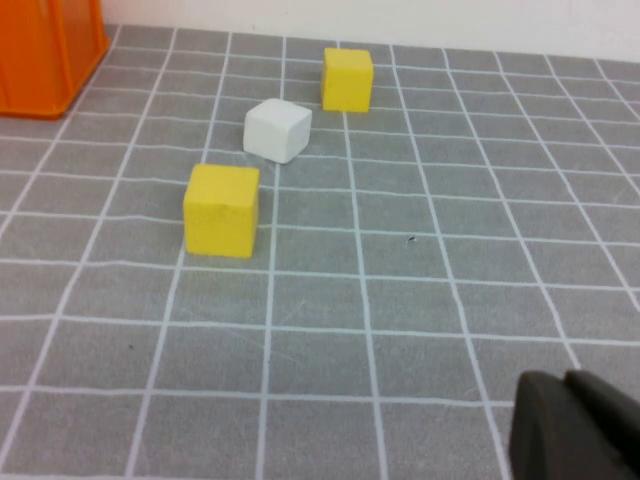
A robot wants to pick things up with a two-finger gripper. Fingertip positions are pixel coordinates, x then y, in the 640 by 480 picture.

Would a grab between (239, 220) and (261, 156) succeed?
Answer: No

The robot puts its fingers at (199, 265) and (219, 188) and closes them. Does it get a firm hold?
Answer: Yes

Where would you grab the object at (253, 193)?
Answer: [[171, 218], [276, 230]]

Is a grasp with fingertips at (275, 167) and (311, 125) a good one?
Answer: Yes

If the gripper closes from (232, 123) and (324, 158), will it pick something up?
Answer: Yes

